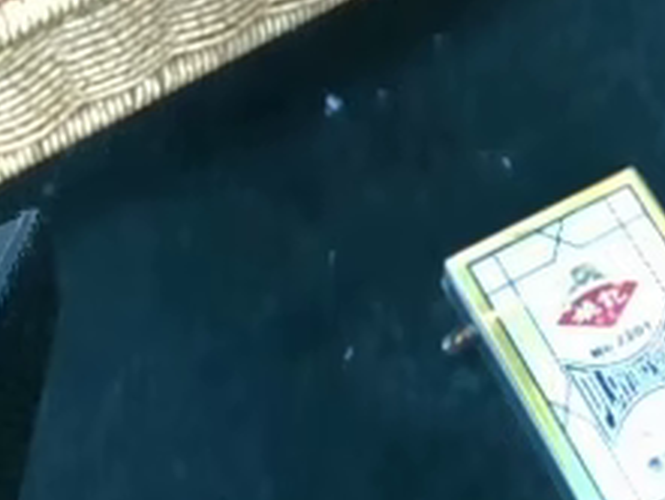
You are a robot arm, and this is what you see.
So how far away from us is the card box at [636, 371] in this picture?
25.6 centimetres
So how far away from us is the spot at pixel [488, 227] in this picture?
29.0 centimetres
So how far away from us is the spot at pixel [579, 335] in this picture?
26.0 centimetres
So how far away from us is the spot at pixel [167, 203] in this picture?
29.5 centimetres
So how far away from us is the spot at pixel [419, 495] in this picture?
26.5 centimetres
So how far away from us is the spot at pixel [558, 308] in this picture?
26.2 centimetres
